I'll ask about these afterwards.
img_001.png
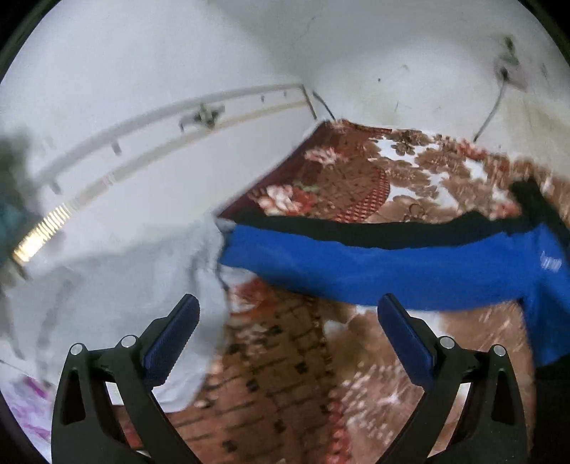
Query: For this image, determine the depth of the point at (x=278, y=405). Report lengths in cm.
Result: 16.4cm.
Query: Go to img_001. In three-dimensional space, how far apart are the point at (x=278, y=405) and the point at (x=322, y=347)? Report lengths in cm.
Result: 8.0cm.
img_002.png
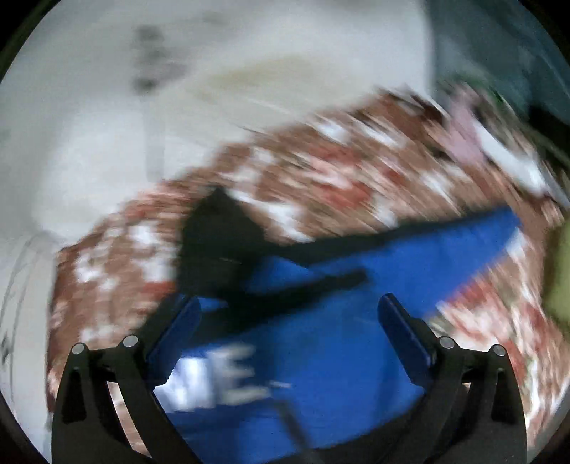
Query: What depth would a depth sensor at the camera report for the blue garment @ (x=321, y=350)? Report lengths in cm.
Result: 31.5cm.
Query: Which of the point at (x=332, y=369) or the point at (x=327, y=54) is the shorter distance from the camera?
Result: The point at (x=332, y=369).
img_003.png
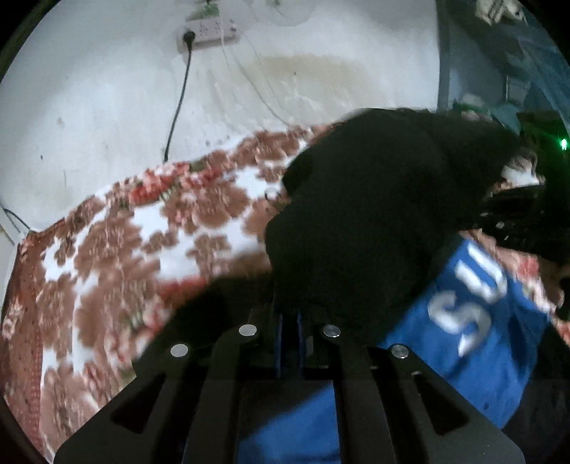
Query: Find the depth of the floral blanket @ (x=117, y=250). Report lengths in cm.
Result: 35.9cm.
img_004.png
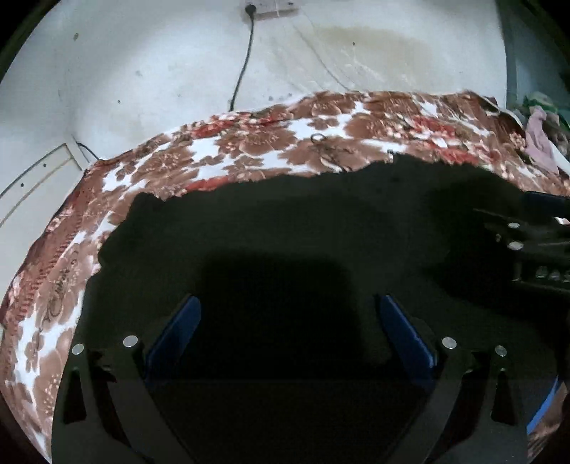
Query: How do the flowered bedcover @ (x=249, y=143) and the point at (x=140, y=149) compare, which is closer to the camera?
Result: The flowered bedcover @ (x=249, y=143).
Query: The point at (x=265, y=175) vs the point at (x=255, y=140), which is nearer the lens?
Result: The point at (x=265, y=175).
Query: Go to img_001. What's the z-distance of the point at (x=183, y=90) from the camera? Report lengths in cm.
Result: 40.9cm.
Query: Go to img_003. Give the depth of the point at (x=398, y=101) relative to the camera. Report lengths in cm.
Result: 77.9cm.
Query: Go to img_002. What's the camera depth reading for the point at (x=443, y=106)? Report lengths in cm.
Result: 65.9cm.
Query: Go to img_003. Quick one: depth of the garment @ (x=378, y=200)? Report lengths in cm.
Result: 10.3cm.
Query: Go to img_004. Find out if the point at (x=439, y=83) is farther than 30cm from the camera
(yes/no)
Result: Yes.
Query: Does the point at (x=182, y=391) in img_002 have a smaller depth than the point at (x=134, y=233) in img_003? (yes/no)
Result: Yes.
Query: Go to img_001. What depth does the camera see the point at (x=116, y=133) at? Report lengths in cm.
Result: 30.6cm.
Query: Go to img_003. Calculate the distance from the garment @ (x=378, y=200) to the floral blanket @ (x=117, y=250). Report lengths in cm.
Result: 48.1cm.
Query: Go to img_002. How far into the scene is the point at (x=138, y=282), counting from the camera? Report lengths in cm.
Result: 48.7cm.
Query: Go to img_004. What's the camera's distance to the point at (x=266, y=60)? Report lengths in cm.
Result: 54.1cm.
